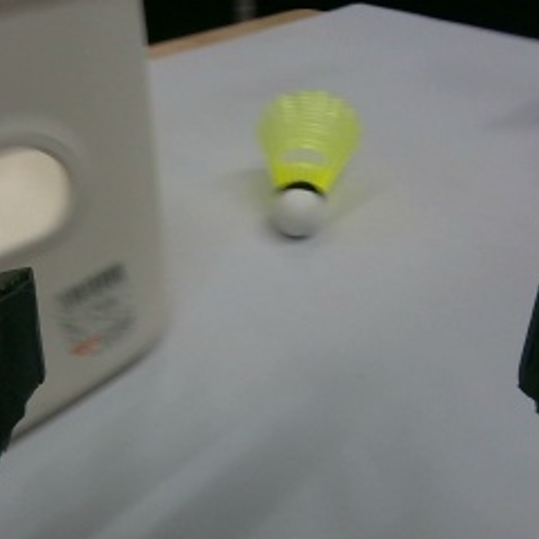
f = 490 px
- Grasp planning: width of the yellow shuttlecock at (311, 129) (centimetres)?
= 5.1
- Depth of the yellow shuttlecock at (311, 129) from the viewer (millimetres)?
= 281
